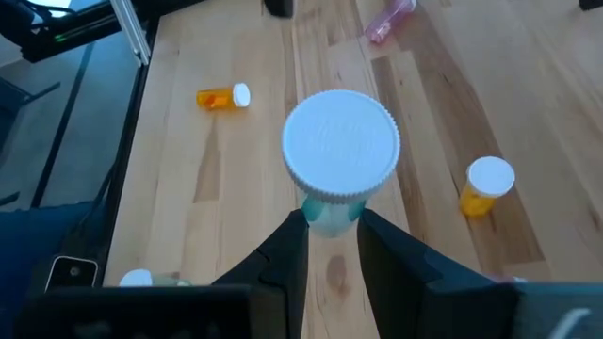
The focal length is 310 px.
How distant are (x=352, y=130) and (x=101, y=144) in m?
1.942

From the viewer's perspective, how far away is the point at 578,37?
276 mm

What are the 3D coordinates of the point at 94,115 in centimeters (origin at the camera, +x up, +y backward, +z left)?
(32.0, -177.5, 125.0)

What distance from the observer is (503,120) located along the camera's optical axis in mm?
265

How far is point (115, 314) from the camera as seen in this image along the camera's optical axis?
0.116 feet

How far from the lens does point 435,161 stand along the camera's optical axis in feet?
0.877

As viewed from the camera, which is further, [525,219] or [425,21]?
[425,21]

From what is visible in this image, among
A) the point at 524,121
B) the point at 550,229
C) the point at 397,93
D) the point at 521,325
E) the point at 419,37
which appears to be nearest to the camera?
the point at 521,325

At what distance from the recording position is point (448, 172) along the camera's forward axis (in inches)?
10.25

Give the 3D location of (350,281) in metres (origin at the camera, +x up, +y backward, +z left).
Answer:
(-0.090, -0.247, -0.035)

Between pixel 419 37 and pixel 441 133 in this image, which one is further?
pixel 419 37

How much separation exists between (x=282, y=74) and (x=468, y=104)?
0.673 feet

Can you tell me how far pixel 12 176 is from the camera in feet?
5.773

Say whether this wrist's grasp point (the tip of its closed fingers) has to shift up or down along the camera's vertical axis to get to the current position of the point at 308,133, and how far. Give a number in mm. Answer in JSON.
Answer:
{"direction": "up", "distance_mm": 27}

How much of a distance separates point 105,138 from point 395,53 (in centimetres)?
178.9

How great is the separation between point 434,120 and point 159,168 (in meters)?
0.306

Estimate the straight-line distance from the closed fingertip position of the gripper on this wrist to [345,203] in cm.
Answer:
4.0

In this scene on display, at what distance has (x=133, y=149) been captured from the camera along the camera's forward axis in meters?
0.387

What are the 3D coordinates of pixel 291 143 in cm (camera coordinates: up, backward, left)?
(0.6, -7.0, 0.4)

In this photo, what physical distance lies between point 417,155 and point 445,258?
0.218 metres

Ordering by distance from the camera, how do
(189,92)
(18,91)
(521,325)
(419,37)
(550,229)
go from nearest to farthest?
(521,325)
(550,229)
(419,37)
(189,92)
(18,91)

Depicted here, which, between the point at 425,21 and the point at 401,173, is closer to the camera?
the point at 401,173

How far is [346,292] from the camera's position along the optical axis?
244 millimetres

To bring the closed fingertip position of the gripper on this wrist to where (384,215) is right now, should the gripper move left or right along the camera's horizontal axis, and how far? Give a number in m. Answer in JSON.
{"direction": "right", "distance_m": 0.055}

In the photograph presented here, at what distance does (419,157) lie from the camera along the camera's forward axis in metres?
0.273

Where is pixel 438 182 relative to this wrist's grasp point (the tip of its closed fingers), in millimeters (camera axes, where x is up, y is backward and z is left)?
(8, -150, -101)

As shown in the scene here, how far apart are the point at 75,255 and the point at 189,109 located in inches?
7.90
